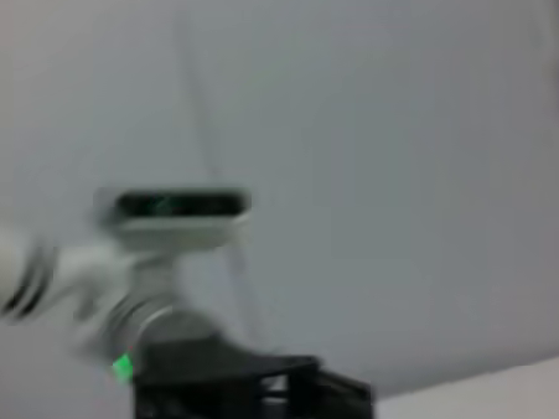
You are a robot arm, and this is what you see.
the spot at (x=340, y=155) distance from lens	85.9 cm.
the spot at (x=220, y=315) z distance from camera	87.2 cm.
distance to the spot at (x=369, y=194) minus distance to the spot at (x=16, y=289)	37.8 cm.
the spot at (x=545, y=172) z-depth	87.4 cm.
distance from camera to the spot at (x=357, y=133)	85.7 cm.
